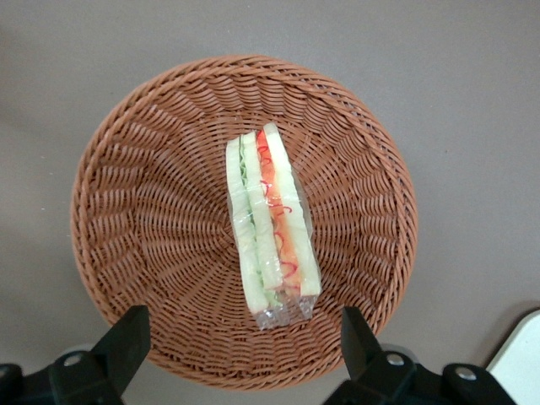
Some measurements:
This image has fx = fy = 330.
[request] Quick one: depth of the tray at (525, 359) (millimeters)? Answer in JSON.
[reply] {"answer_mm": 346}
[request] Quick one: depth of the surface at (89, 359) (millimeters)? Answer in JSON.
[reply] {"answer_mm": 105}
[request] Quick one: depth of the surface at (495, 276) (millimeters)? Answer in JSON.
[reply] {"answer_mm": 332}
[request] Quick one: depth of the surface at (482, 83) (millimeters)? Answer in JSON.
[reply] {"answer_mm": 296}
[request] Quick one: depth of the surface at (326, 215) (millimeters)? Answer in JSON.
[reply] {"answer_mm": 305}
